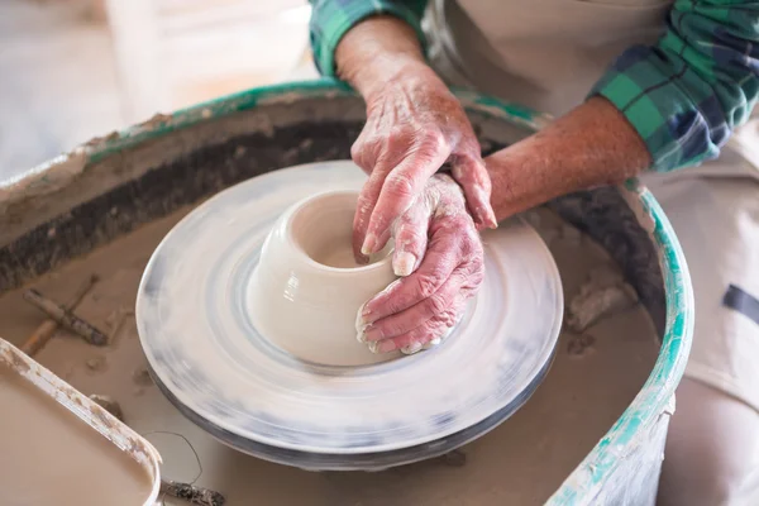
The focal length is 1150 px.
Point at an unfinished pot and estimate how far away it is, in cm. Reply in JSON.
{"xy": [316, 282], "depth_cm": 80.8}
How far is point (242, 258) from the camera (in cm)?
90.6
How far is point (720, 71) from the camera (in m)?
0.895
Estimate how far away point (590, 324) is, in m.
0.936
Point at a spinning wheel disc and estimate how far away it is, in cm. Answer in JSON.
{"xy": [323, 394], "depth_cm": 80.1}
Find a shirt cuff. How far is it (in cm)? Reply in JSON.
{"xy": [664, 109], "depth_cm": 89.6}
